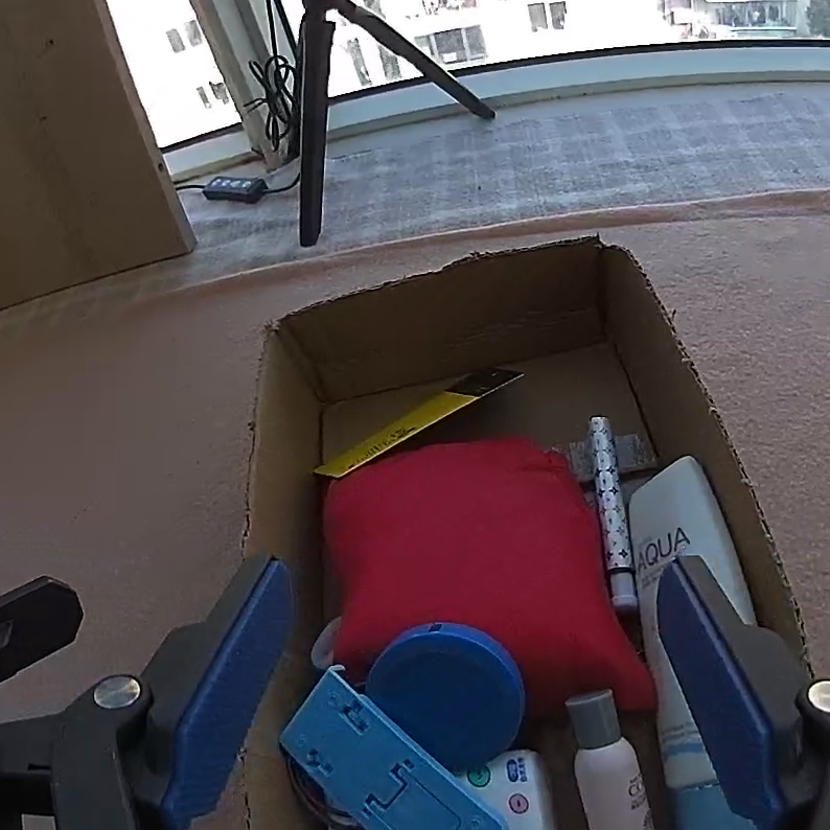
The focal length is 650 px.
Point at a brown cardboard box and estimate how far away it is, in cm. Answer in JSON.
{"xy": [570, 315], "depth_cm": 31.2}
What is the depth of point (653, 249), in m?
0.367
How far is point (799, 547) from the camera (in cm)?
24.0
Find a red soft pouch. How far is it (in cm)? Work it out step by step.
Position in the image: (482, 536)
Edge pixels: (342, 594), (603, 572)
Size in the image = √((603 - 342)² + (594 - 572)²) = 262 px
True size ≈ 9.2 cm
Distance = focal length · true size / size in the image = 650 · 9.2 / 262 = 22.8 cm
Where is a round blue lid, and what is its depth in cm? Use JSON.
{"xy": [447, 683], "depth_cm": 18.2}
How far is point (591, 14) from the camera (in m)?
0.490
